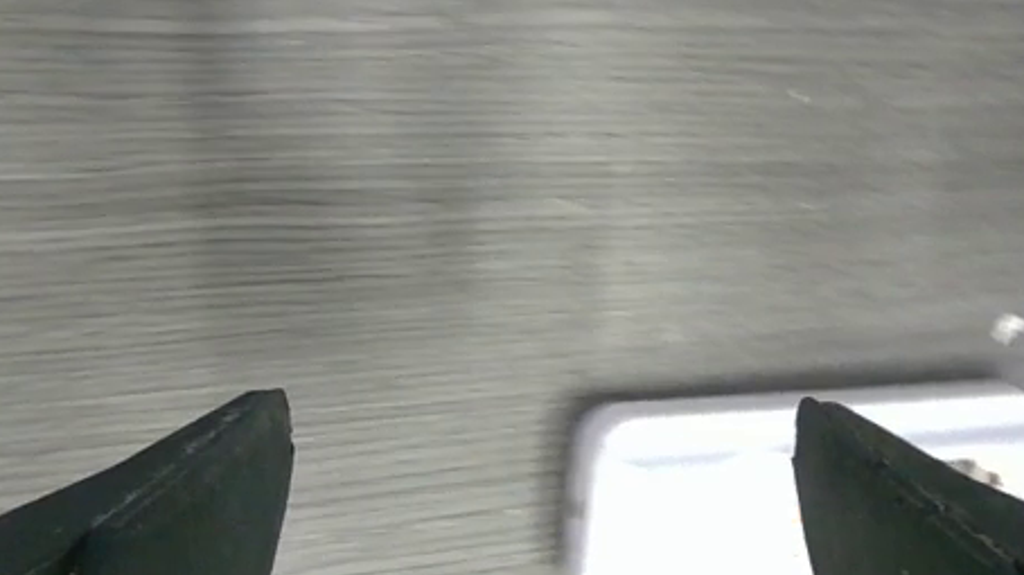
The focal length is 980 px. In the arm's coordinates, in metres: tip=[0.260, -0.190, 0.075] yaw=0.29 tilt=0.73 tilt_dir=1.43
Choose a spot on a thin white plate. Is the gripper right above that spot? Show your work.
Thin white plate: pixel (680, 526)
Spot straight below the gripper: (437, 329)
Offset right in the picture ≈ 0.050 m
Offset up in the picture ≈ -0.046 m
Picture right, in the arm's axes = (cos(yaw), sin(yaw)) = (cos(0.29), sin(0.29)) = (0.958, 0.286)
Picture up, in the arm's axes = (-sin(yaw), cos(yaw)) = (-0.286, 0.958)
Move = offset right × picture right + offset up × picture up = 0.050 × (0.958, 0.286) + (-0.046) × (-0.286, 0.958) = (0.061, -0.030) m
Target = tip + move = (0.260, -0.190) + (0.061, -0.030) = (0.321, -0.220) m
Distance to move = √(0.061² + (-0.030)²) = 0.068 m
Lined up (within 0.02 m)? 0.068 ≥ 0.02, so no
